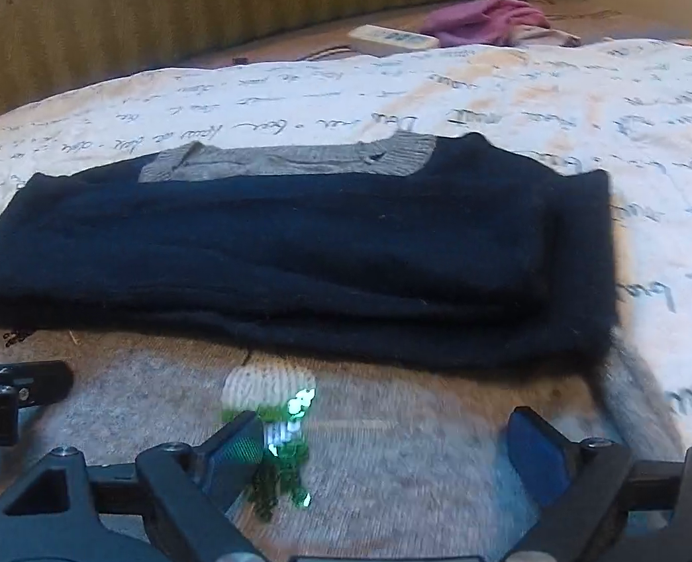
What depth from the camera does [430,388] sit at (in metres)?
0.158

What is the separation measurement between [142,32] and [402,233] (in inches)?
39.11

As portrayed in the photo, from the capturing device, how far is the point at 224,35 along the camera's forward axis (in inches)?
39.79

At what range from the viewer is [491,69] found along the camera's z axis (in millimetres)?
415

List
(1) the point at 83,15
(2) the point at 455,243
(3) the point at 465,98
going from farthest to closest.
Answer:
1. (1) the point at 83,15
2. (3) the point at 465,98
3. (2) the point at 455,243

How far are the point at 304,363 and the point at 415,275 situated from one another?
0.053m

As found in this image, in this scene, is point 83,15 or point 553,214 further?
point 83,15

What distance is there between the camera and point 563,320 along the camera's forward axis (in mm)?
161

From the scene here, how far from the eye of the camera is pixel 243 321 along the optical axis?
0.191 m

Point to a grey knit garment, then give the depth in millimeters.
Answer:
[426,457], 136 millimeters

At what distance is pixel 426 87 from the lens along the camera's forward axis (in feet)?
1.283

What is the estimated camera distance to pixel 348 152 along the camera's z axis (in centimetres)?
31.6

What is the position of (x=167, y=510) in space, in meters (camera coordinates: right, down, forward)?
(-0.029, 0.036, 0.068)

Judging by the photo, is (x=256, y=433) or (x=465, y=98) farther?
(x=465, y=98)

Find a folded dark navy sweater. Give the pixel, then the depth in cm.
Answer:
(293,258), 20.7 cm

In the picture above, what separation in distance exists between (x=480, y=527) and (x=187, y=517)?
8.3 centimetres

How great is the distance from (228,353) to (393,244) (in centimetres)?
8.0

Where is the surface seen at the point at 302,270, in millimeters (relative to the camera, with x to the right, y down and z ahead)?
(-18, -4, 204)

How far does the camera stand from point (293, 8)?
1061mm
